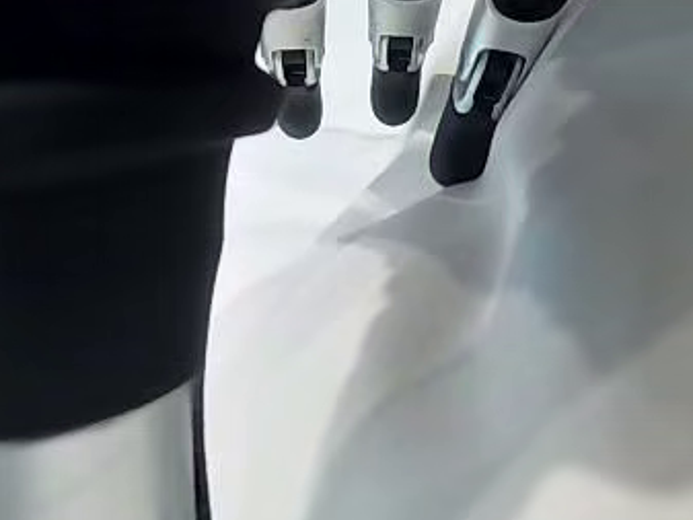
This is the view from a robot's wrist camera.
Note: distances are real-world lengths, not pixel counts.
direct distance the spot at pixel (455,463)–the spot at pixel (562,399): 2.4 centimeters
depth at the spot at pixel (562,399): 11.4 centimeters
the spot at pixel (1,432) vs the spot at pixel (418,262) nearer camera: the spot at pixel (1,432)
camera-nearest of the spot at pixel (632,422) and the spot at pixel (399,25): the spot at pixel (632,422)
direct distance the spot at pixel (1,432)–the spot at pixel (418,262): 11.3 centimeters
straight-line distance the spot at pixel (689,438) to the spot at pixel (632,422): 0.9 centimeters
